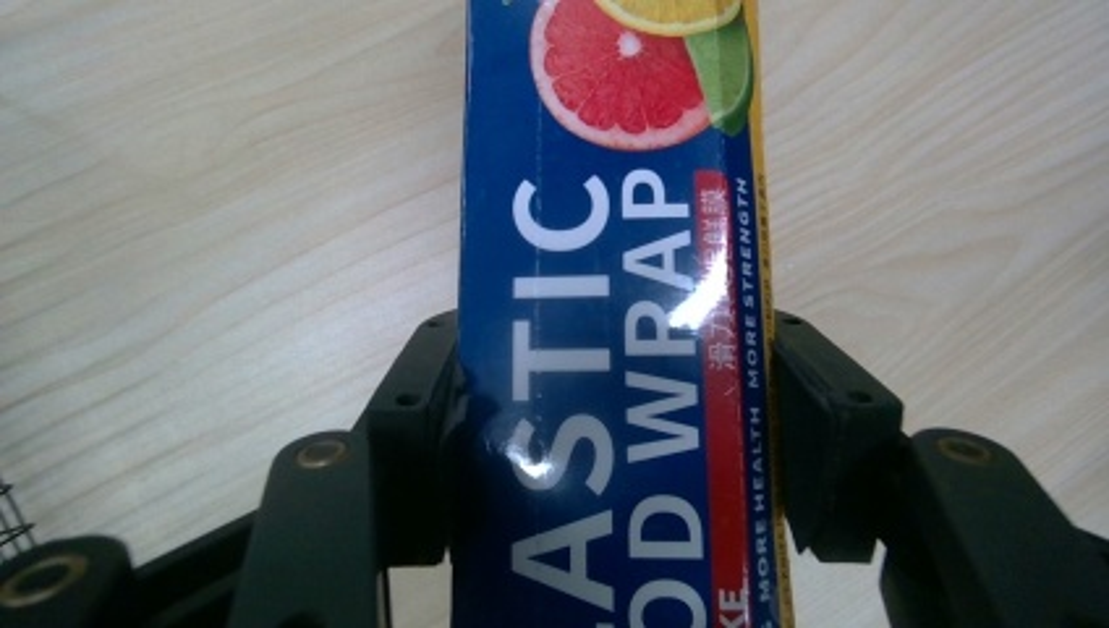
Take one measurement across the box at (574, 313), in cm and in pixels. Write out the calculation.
Real span ~ 4.6 cm
Endpoints: (462, 315), (770, 310)
Span in pixels = sqrt((770 - 462)**2 + (315 - 310)**2) = 308 px
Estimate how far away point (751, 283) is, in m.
0.083
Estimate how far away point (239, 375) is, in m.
0.204
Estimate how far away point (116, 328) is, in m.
0.200
